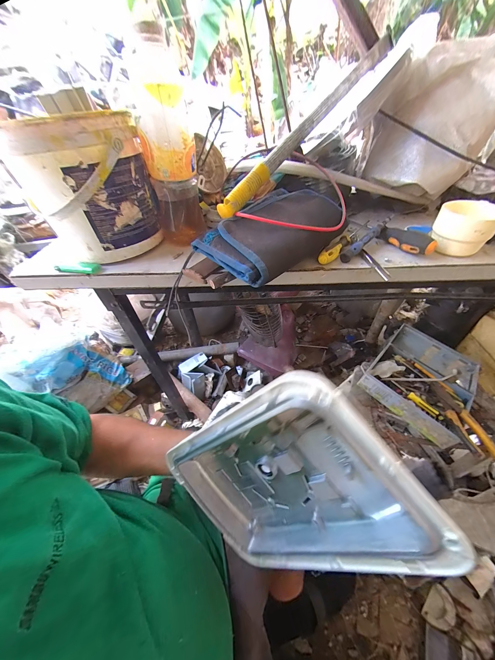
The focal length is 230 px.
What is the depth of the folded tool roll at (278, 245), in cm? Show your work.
Edge pixels: (219, 266), (333, 200)
Actual size ≈ 21.7 cm
Apparent size = √((333 - 219)² + (266 - 200)²) = 132 px
Distance from the camera = focal length × actual size / apparent size = 230 × 21.7 / 132 = 37.8 cm
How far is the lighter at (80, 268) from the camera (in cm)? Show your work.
Edge pixels: (54, 267), (101, 269)
Actual size ≈ 8.4 cm
Apparent size = √((101 - 54)² + (269 - 267)²) = 47 px
Distance from the camera = focal length × actual size / apparent size = 230 × 8.4 / 47 = 41.1 cm
